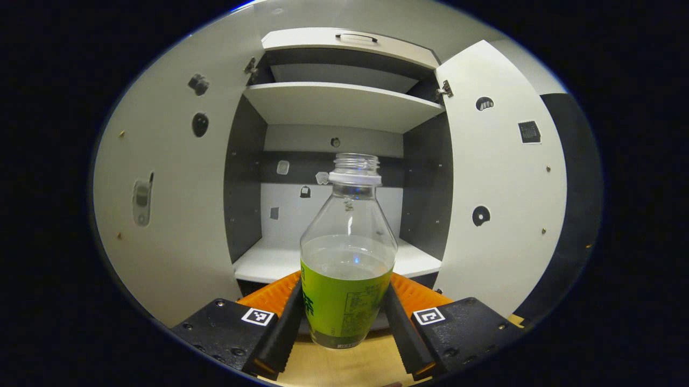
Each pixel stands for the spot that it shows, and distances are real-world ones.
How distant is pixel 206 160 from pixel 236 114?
0.16 metres

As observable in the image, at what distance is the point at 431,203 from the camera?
419 millimetres

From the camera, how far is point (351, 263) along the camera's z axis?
8.3 cm

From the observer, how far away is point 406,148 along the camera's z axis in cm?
56.9

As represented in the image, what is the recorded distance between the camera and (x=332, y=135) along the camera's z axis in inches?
21.31

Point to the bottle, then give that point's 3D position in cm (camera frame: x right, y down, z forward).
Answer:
(347, 252), at (0.2, 3.4, 8.6)

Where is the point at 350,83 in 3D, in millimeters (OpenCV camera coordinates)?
(23, -438, 470)

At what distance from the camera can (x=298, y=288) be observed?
4.05 inches

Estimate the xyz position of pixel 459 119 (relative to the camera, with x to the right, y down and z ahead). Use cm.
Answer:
(25.2, -18.8, 27.6)

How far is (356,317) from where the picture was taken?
0.09m

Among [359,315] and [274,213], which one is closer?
[359,315]

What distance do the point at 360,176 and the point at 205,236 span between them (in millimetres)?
243

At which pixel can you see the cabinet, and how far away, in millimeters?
(334, 107), 399 millimeters

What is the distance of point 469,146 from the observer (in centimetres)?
26.3

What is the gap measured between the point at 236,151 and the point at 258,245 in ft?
1.00

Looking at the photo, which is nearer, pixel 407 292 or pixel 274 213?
pixel 407 292

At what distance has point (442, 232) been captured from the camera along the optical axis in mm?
357

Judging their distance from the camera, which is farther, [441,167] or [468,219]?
[441,167]

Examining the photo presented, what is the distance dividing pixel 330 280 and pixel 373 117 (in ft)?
1.65
